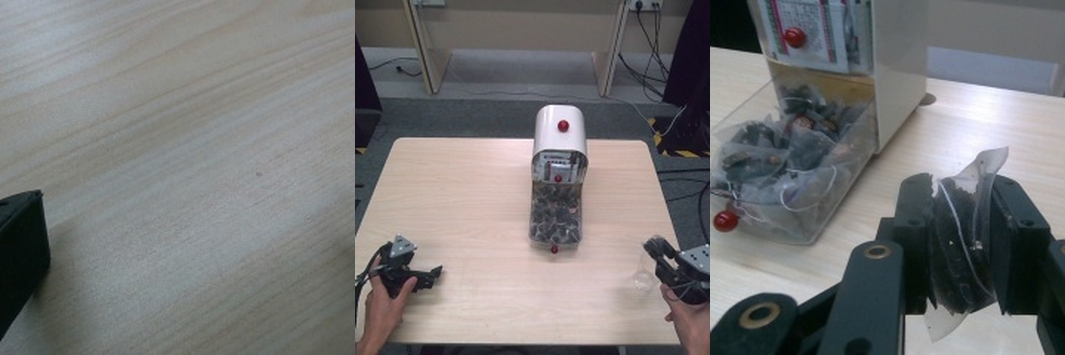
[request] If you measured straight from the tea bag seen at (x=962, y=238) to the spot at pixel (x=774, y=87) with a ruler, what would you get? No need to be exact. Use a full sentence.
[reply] The straight-line distance between the tea bag seen at (x=962, y=238) and the spot at pixel (x=774, y=87) is 32 cm.
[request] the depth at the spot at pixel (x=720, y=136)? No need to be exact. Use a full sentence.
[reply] The camera sees the spot at pixel (x=720, y=136) at a depth of 31 cm.
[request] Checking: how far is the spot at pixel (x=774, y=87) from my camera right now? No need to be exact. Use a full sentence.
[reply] Along the camera's viewing axis, the spot at pixel (x=774, y=87) is 35 cm out.
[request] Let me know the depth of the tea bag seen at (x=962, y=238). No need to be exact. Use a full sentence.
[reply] The z-distance from the camera to the tea bag seen at (x=962, y=238) is 9 cm.
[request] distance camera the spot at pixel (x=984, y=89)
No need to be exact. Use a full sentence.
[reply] In camera coordinates, the spot at pixel (x=984, y=89) has a depth of 52 cm.
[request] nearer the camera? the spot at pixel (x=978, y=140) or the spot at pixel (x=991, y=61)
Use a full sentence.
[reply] Of the spot at pixel (x=978, y=140) and the spot at pixel (x=991, y=61), the lower depth value goes to the spot at pixel (x=978, y=140).
